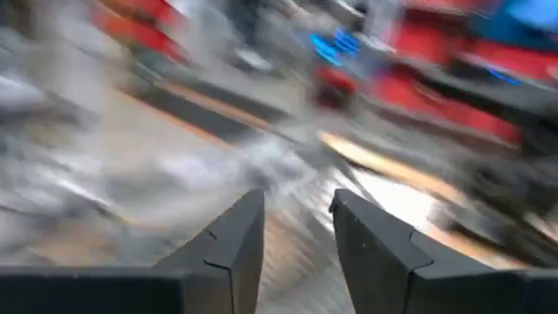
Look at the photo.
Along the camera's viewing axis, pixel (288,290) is 38 cm out.
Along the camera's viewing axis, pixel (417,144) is 225 cm out.
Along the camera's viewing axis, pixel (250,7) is 363 cm out.
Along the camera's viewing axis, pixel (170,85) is 311 cm out.
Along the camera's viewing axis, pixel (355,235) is 9 cm out.
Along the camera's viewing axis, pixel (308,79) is 347 cm out.
